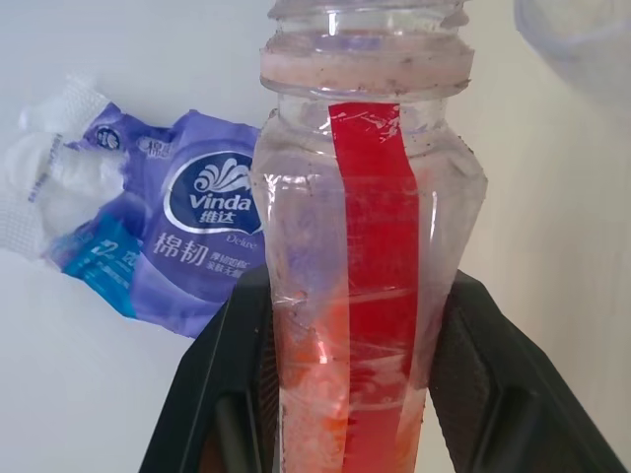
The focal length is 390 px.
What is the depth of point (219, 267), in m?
0.438
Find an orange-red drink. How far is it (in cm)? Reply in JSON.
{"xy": [317, 404], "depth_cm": 7.8}
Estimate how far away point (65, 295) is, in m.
0.482
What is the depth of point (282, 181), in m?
0.066
